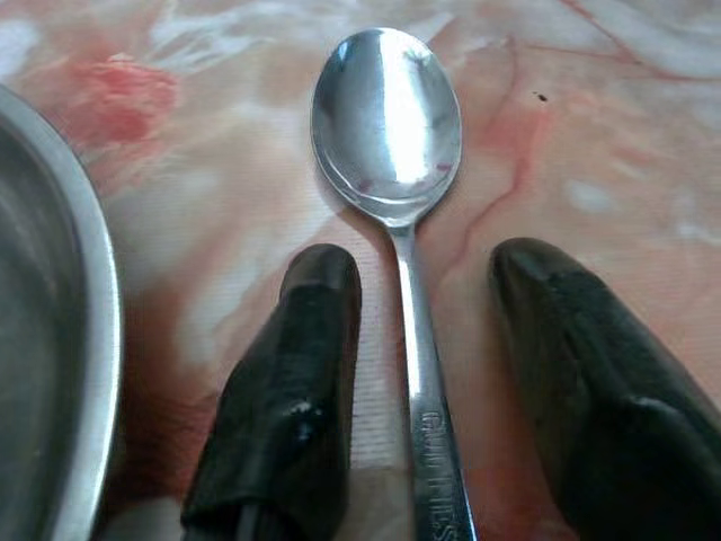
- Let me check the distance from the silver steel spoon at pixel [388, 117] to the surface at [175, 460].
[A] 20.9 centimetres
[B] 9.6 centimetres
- [B]
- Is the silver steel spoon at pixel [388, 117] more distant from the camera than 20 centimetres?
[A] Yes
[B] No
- [B]
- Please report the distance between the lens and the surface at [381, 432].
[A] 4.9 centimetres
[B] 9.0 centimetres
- [B]
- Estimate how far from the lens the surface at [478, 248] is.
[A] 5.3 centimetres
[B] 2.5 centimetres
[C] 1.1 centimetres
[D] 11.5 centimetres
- [D]
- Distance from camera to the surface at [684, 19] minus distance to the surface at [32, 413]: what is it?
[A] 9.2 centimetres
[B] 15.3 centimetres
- [A]
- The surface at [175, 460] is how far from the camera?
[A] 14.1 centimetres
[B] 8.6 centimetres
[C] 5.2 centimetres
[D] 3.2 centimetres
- [B]
